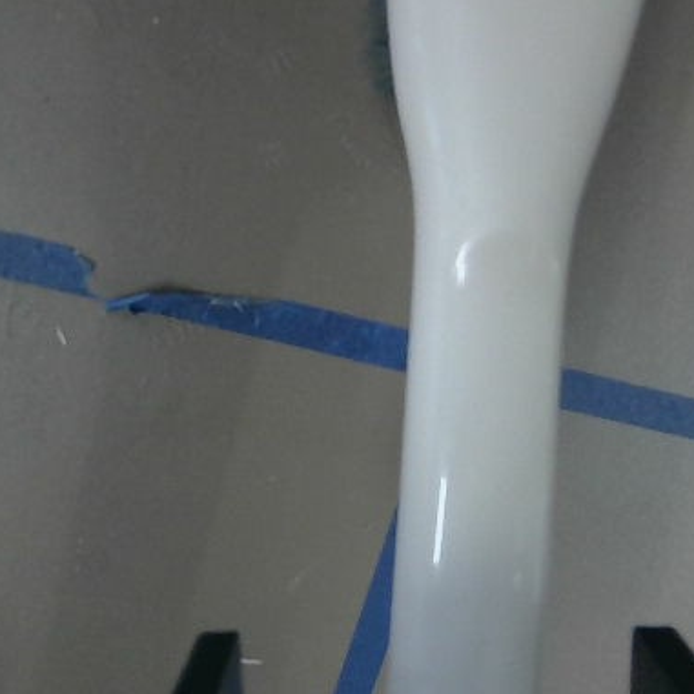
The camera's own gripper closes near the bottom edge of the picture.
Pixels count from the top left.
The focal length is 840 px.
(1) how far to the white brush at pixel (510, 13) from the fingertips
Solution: Estimated at 11.6 centimeters.
